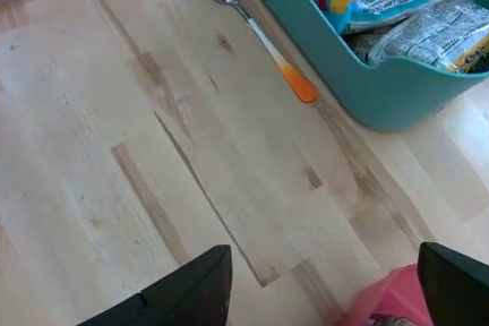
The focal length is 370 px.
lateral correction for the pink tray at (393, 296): Right
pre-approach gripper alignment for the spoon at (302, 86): 0.8 centimeters to the left; 3.6 centimeters up
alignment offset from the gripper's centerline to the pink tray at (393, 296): 5.0 centimeters to the right; 8.6 centimeters down
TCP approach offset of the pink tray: 10.8 centimeters
